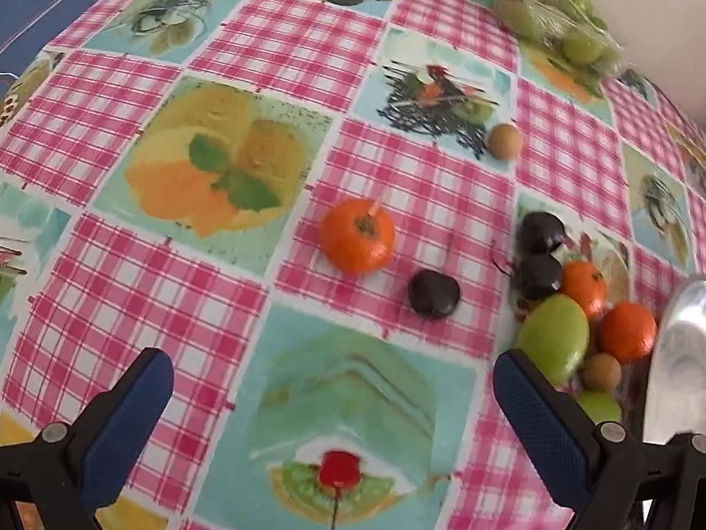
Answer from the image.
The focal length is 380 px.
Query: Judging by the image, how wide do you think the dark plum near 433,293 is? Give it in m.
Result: Approximately 0.028 m.
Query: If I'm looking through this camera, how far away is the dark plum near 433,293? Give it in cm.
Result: 17.7 cm.
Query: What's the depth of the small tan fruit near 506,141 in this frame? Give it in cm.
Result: Around 22.8 cm.
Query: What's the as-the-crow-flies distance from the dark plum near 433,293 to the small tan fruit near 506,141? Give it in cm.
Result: 12.6 cm
